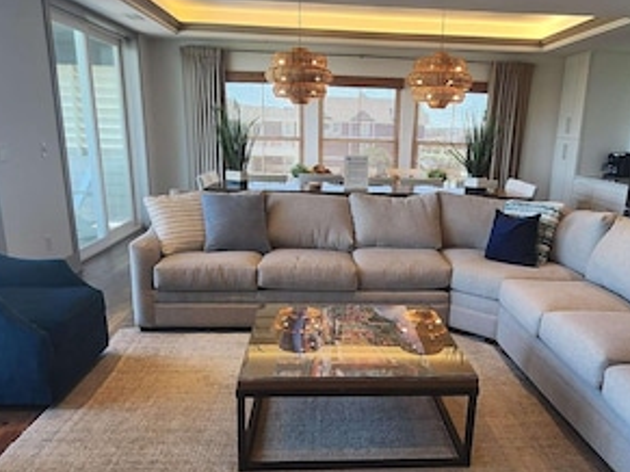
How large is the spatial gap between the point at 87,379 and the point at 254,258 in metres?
1.31

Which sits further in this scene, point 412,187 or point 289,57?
point 412,187

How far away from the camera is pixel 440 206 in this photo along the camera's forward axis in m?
4.45

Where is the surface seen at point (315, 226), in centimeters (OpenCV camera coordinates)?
(2, -5, 432)

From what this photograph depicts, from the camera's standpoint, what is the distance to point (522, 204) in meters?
4.17

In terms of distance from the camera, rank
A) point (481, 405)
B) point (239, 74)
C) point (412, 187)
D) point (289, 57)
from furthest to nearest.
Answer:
point (239, 74)
point (412, 187)
point (289, 57)
point (481, 405)

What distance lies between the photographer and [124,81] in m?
7.92

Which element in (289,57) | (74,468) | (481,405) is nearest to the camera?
(74,468)

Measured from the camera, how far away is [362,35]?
764 centimetres

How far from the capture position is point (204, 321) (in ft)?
12.6

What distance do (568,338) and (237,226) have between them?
7.96ft

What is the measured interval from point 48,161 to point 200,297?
2237 mm

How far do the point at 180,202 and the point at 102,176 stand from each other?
287cm

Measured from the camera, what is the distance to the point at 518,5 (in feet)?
16.1

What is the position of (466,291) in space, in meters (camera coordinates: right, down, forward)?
(1.04, 0.39, 3.73)

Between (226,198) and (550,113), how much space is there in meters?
6.42

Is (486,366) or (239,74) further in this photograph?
(239,74)

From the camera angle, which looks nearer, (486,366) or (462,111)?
(486,366)

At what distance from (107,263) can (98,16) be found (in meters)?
2.71

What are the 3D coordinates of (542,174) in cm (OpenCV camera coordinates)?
(367, -94, 893)

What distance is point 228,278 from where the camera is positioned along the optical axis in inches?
148

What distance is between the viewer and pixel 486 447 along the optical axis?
2.42 m

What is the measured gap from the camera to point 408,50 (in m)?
8.17
